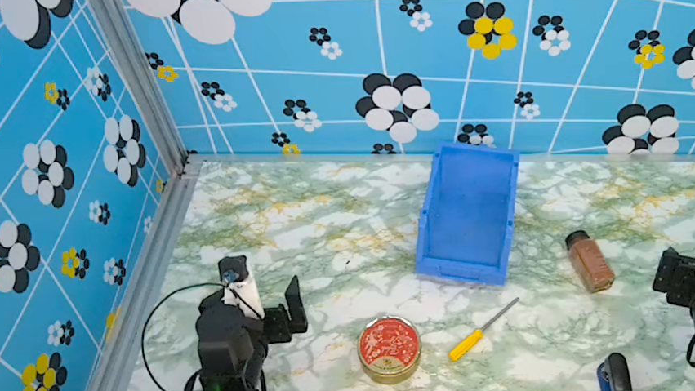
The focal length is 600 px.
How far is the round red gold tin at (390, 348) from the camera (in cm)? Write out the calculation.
Opposite edges: (364, 323), (415, 374)
True span ≈ 11.1 cm
Span in pixels = √((415 − 364)² + (374 − 323)²) = 72 px
Distance from the camera = focal length × true span / span in pixels = 600 × 11.1 / 72 = 92.5 cm
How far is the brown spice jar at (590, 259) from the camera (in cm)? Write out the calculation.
Opposite edges: (572, 230), (607, 288)
True span ≈ 12.0 cm
Span in pixels = √((607 − 572)² + (288 − 230)²) = 68 px
Distance from the camera = focal length × true span / span in pixels = 600 × 12.0 / 68 = 105.9 cm
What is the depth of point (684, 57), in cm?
109.0
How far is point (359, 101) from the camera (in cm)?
117.1
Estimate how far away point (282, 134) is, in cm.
122.9
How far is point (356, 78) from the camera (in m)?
1.127
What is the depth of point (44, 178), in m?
0.858
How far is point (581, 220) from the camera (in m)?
1.124
